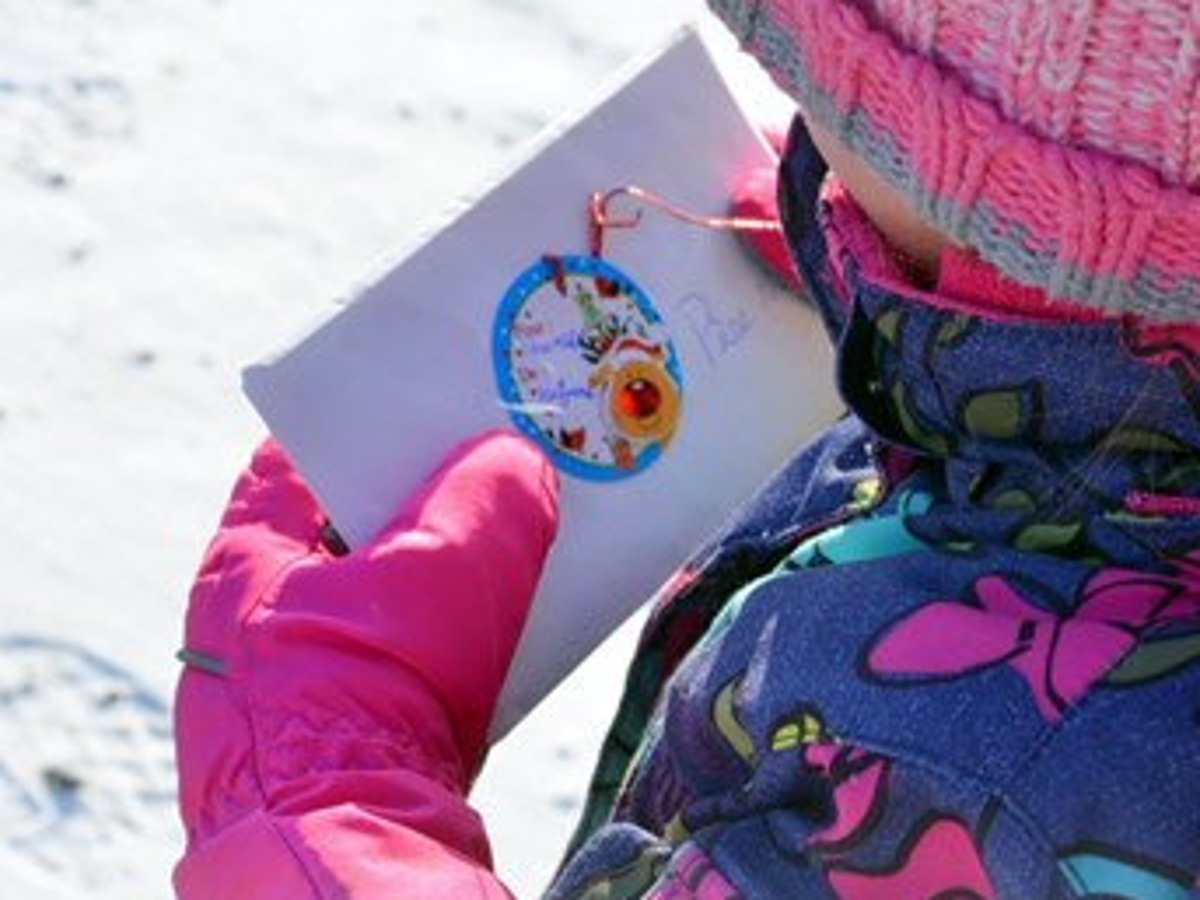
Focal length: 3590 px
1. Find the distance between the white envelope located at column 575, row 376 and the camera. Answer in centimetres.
roughly 87.0 cm
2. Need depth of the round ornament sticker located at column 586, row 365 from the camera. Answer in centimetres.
roughly 87.2 cm
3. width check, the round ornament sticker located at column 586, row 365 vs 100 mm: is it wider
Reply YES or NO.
NO
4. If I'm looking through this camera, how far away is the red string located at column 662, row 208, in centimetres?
roughly 88.7 cm
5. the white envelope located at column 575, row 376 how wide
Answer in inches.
roughly 5.4 in
